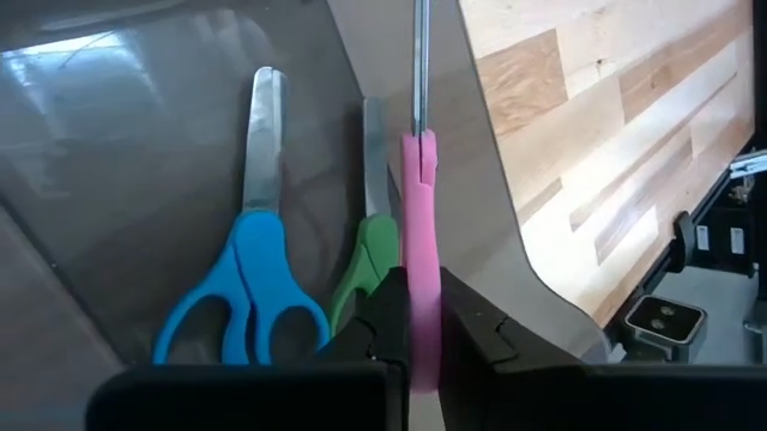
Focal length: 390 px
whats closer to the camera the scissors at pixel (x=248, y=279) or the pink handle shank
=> pink handle shank
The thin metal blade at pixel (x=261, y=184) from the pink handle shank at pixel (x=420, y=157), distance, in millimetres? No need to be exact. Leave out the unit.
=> 60
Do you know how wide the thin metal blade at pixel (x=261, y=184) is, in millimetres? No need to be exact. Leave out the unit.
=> 12
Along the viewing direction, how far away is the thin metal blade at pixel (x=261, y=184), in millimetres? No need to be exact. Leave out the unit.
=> 134
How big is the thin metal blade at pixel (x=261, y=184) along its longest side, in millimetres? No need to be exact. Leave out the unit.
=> 50
